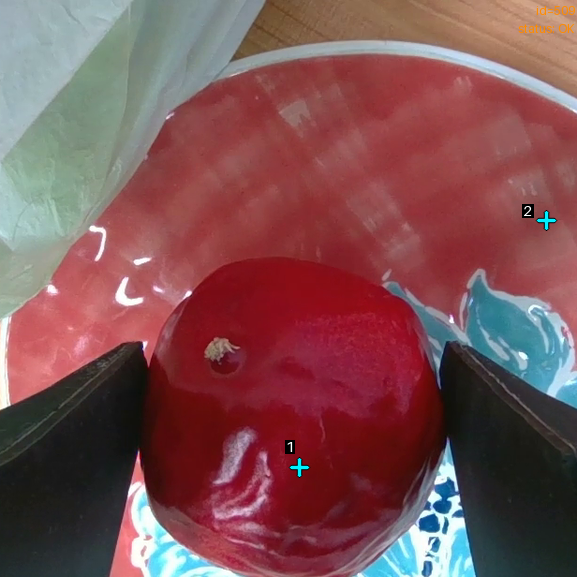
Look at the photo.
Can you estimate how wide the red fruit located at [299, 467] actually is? Roughly 7 cm.
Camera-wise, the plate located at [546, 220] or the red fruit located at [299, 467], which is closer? The red fruit.
